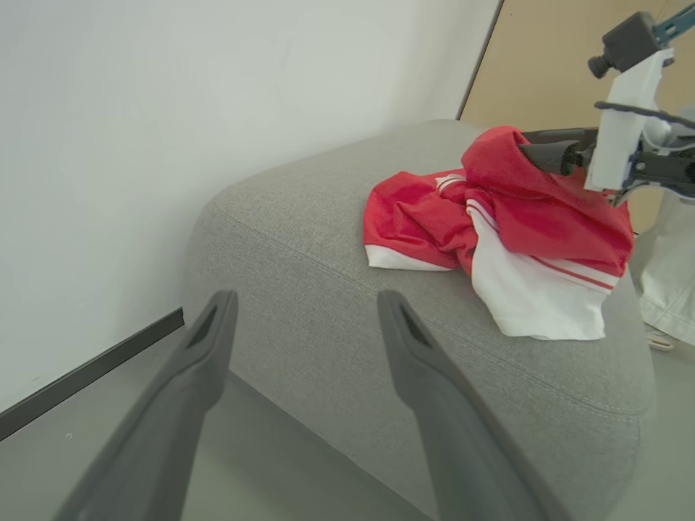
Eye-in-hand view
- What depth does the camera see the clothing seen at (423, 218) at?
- 34.6 centimetres.
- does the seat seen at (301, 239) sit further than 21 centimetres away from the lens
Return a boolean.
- True
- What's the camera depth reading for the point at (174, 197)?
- 51.4 centimetres.
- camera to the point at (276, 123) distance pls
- 62.9 centimetres.
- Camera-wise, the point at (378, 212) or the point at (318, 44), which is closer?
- The point at (378, 212).
